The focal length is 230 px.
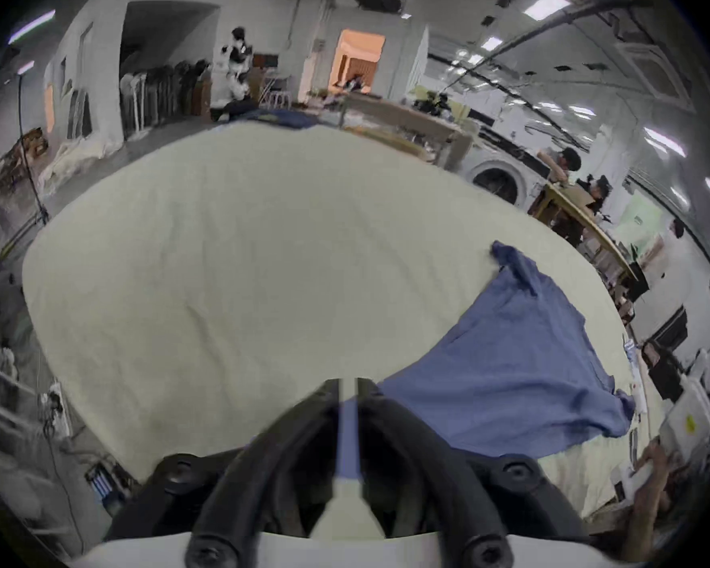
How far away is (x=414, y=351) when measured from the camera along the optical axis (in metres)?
0.236

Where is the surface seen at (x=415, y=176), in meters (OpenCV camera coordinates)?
(0.186, -0.322, 0.629)

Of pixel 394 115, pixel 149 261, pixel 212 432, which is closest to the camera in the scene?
pixel 212 432

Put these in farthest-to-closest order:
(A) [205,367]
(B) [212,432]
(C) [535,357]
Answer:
(C) [535,357]
(A) [205,367]
(B) [212,432]

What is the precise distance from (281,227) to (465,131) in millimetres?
1577

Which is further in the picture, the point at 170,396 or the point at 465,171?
the point at 465,171

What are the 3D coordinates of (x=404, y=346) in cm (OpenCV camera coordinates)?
(5.3, 6.7, 23.8)

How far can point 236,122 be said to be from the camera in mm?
633

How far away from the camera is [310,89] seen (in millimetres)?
4408

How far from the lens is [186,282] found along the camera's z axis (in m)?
0.207

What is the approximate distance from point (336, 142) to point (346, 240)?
54.0 centimetres

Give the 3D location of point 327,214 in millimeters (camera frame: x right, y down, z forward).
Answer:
(-44, -112, 355)

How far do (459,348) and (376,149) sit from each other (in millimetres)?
761

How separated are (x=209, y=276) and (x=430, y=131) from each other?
1560 millimetres

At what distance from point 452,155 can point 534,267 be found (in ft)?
4.477

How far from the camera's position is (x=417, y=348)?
24.0cm

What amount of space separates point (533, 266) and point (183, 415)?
609 mm

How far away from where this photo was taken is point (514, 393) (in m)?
0.228

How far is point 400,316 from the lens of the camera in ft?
0.857

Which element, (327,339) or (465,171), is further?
(465,171)

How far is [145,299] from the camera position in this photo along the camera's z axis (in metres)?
0.178

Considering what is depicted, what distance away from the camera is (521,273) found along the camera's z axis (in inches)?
14.74
